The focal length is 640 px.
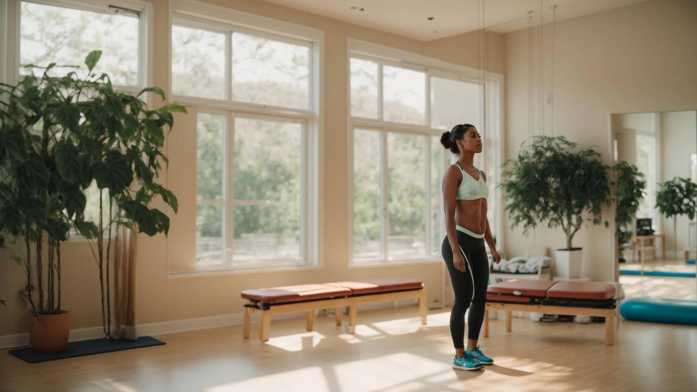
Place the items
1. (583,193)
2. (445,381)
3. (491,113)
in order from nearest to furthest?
(445,381) → (583,193) → (491,113)

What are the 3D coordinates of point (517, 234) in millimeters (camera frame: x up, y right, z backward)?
(-492, 2183, -8187)

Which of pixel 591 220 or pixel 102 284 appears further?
pixel 591 220

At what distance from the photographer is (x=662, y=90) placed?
22.5ft

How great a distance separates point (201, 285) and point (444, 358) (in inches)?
95.2

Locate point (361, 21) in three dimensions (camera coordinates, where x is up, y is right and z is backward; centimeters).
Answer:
(187, 14, -680)

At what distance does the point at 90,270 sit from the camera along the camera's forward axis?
17.0 ft

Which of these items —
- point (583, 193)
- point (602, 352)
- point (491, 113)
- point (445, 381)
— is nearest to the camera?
point (445, 381)

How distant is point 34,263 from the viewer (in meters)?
4.89

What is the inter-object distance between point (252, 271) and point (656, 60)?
16.1 feet

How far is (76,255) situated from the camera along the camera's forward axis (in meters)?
5.12

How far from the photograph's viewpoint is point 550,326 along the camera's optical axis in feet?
19.3

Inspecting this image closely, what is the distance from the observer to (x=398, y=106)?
24.4ft

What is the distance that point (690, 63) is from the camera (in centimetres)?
672

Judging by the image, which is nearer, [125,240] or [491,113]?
[125,240]

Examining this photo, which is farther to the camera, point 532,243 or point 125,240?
point 532,243

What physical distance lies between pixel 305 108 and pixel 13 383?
3.82 m

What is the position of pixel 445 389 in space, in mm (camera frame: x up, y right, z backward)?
(-1121, 562, -3678)

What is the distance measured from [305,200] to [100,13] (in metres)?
2.62

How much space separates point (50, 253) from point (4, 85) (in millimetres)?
1265

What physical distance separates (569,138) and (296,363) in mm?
4834

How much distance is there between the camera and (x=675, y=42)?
6817 millimetres

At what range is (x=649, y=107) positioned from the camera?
6.96m
